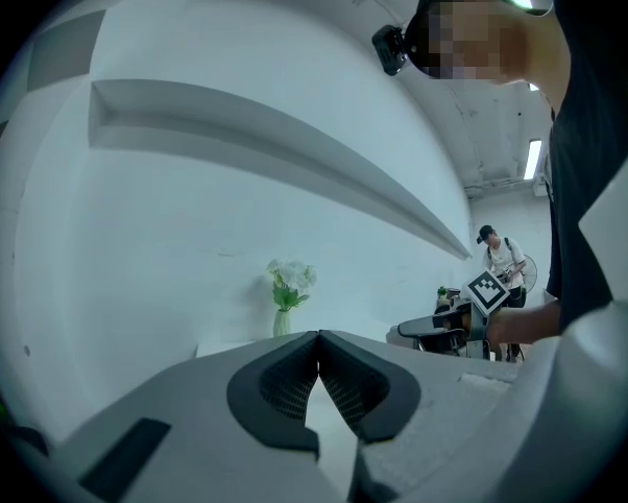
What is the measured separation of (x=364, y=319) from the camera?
0.779 metres

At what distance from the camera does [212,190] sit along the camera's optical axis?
0.429 m

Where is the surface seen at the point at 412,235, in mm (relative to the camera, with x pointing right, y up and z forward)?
(759, 125, 1089)

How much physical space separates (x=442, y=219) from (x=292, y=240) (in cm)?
135.2

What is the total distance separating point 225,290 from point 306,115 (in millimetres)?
624

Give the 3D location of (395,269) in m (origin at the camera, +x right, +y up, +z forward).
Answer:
(0.527, -0.119, 0.941)

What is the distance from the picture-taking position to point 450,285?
1.792 metres

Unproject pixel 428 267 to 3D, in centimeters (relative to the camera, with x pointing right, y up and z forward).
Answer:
(106.2, -15.3, 126.7)

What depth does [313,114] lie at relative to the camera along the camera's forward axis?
442 millimetres

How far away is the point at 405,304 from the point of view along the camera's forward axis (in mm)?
1024

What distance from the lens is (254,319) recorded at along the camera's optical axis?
492 mm

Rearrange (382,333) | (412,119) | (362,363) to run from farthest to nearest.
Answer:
(412,119) > (382,333) > (362,363)

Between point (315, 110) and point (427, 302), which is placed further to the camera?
point (427, 302)

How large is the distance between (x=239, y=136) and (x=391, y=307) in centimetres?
118.3

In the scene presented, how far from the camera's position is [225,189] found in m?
0.451

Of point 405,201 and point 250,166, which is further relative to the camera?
point 405,201

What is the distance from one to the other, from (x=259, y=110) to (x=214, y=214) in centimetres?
35.1

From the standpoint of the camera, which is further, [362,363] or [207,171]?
[207,171]

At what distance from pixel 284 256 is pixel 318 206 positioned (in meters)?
0.252

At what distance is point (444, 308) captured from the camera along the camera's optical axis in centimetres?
106.3

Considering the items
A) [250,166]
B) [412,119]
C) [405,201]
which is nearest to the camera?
[250,166]

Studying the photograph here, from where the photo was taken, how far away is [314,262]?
24.42 inches

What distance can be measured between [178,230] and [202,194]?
0.128 metres
